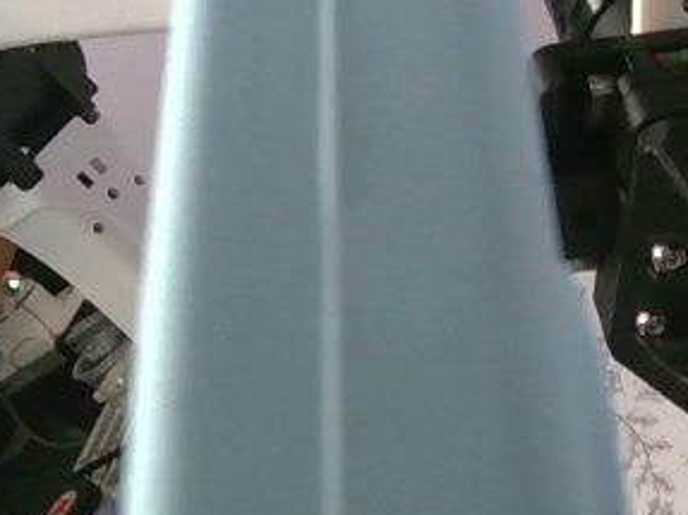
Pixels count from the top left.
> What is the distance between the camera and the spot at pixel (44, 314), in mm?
1524 millimeters or so.
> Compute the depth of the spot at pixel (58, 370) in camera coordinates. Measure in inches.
Estimated at 59.7 inches.
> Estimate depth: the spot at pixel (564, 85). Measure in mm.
It's 198 millimeters away.
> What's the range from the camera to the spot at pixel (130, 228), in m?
That's 0.480 meters.
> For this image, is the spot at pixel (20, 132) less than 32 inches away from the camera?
Yes.
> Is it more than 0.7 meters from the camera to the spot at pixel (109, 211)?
No.
